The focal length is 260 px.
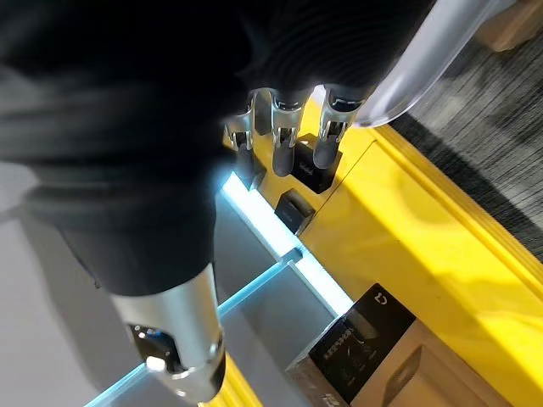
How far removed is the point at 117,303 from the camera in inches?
3.02

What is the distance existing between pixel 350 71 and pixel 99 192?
0.071 meters

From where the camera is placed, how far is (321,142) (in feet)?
0.532

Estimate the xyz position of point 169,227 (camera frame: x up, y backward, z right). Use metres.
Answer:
(-0.003, -0.065, -0.024)

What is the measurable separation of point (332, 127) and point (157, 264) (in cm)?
12.0

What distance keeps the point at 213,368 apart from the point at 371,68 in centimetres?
11.8

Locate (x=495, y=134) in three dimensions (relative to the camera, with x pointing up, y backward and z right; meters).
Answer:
(0.201, -0.638, 0.576)

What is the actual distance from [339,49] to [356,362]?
0.636 m

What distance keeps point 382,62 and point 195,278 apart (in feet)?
0.268

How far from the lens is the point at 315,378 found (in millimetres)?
542

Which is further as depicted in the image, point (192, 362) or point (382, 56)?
point (192, 362)

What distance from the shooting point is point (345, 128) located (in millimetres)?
155

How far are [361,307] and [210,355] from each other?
2.034 feet

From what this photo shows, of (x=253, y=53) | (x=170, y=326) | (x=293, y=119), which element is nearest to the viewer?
(x=253, y=53)

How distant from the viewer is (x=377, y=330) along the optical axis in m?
0.603

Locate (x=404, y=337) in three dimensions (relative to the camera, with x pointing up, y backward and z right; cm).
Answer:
(-28.8, -60.2, 32.6)

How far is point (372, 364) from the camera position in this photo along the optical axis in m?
0.558

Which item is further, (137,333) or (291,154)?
(291,154)

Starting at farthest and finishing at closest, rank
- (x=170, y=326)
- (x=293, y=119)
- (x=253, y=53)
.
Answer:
(x=293, y=119) > (x=170, y=326) > (x=253, y=53)

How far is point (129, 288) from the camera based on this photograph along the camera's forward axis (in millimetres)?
71

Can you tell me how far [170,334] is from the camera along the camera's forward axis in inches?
3.28

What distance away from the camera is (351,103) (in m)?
0.117

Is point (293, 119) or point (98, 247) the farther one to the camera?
point (293, 119)
